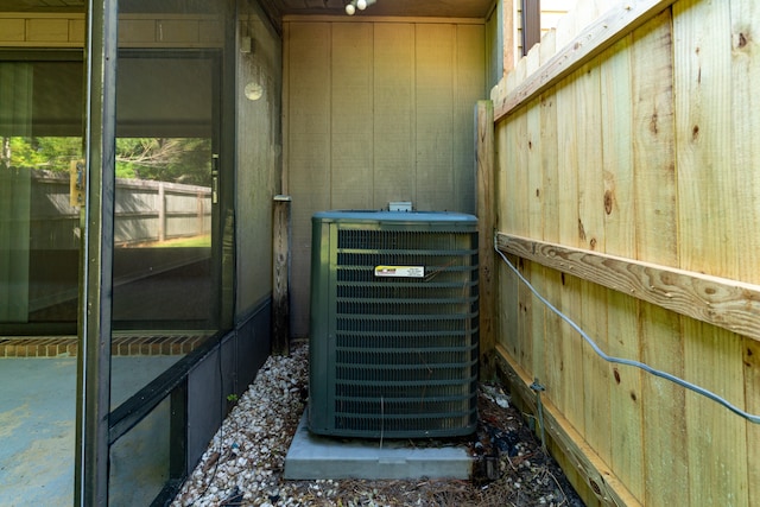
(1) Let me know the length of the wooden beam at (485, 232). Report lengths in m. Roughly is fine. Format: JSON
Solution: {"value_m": 1.6}
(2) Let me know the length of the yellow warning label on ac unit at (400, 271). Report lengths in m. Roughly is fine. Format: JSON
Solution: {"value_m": 0.2}
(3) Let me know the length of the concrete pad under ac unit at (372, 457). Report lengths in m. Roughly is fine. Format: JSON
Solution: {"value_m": 0.8}
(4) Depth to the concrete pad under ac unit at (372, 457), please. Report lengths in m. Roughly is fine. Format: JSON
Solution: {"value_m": 1.8}
